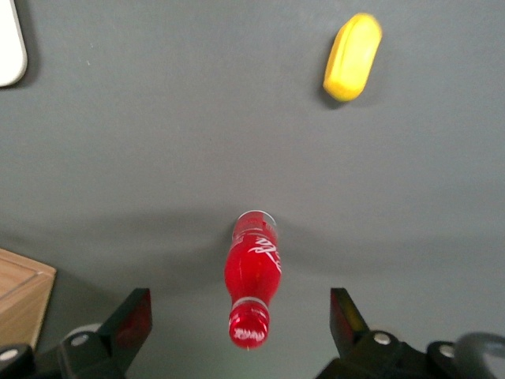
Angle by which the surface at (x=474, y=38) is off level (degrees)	0
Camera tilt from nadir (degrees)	14
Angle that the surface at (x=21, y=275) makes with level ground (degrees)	89
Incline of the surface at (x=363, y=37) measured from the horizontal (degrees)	6
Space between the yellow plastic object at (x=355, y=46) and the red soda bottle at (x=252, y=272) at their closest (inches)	5.7
